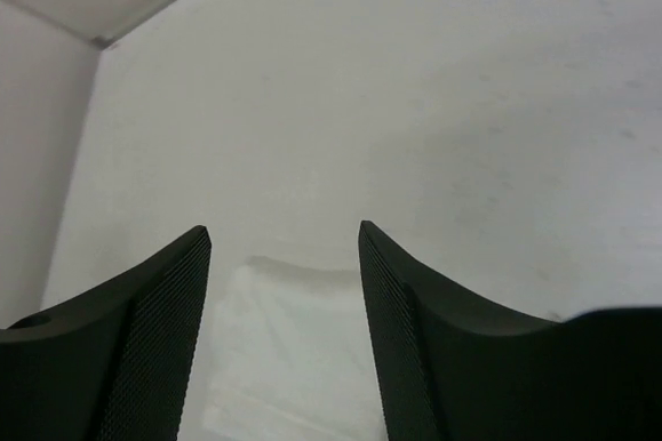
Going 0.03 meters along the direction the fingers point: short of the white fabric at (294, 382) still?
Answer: No
